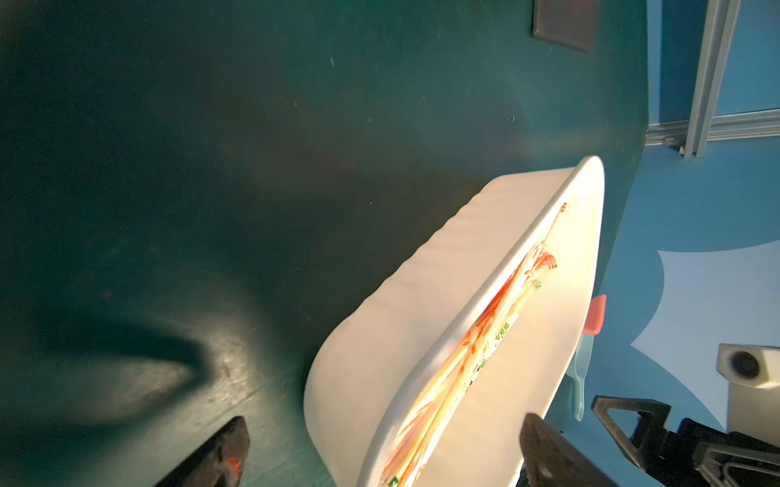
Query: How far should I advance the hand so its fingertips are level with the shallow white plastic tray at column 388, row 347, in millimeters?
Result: 22 millimeters
